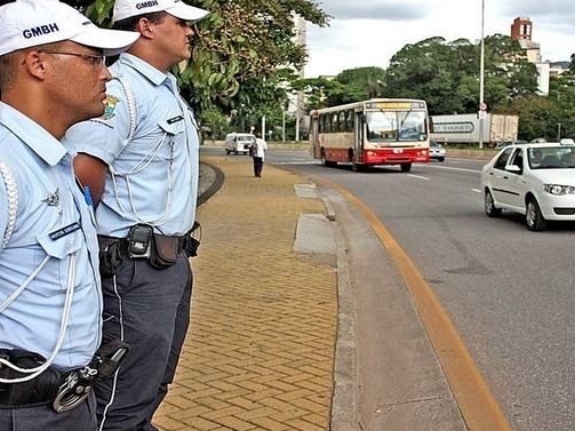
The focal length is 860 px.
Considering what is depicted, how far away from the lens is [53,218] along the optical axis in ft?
7.19

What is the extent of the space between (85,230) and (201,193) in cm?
1896

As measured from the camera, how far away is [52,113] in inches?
89.1

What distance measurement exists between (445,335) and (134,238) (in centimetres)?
413

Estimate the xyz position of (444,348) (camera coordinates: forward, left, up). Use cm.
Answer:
(634, -116, -99)

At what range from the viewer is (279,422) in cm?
450

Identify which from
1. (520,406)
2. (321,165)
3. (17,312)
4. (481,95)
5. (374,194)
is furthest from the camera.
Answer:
(481,95)

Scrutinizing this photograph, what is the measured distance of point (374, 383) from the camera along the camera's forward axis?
5.64m

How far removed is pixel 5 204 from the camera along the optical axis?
2053mm

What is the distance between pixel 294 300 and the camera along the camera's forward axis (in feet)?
25.1

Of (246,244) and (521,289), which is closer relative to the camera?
(521,289)

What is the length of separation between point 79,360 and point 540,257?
8901mm

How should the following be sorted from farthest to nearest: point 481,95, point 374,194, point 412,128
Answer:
point 481,95, point 412,128, point 374,194

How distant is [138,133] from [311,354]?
119 inches

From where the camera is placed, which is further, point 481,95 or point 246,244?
point 481,95

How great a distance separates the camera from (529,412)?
4.89 m

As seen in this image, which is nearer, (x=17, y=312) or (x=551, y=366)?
(x=17, y=312)

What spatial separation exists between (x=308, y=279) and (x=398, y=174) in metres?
23.0

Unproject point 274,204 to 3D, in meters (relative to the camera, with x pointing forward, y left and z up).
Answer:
(17.79, 0.26, 0.24)

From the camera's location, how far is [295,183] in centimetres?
2533

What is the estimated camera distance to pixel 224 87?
529cm

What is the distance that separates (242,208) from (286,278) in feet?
26.4

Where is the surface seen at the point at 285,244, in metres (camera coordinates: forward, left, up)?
(11.36, 0.03, -0.38)
